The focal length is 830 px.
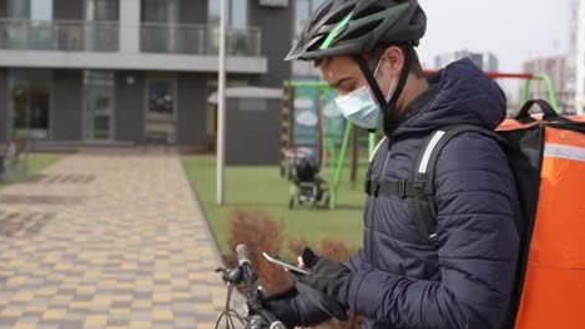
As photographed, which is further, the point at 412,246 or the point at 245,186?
the point at 245,186

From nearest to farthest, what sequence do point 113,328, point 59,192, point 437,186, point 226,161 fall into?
point 437,186 → point 113,328 → point 59,192 → point 226,161

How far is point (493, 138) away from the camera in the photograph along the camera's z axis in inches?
74.5

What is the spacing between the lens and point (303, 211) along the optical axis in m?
14.4

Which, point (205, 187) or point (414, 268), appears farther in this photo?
point (205, 187)

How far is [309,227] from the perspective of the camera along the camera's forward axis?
12.3 metres

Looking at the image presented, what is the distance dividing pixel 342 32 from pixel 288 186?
17364mm

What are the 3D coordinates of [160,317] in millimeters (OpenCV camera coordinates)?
(-1067, 1228, 6670)

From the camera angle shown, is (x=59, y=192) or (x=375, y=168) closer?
(x=375, y=168)

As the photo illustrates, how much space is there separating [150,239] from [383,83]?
916 cm

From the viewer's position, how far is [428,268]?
1.93 m

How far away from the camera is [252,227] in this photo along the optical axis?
8.49 m

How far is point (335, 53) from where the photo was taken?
2.04 meters

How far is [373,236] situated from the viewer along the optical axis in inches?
81.4

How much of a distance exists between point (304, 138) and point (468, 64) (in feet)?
72.7

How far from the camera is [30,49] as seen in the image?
1267 inches

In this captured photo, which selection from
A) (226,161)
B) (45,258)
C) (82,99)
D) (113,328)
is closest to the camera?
(113,328)

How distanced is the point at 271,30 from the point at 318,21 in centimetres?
3302

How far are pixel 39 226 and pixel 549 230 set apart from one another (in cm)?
1086

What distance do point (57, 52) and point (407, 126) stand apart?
105 feet

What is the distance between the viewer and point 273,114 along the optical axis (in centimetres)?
2593

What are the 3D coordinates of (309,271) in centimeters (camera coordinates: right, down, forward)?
(4, 26, 203)

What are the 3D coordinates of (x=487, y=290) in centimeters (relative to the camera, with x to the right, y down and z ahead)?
(42, 27, 181)
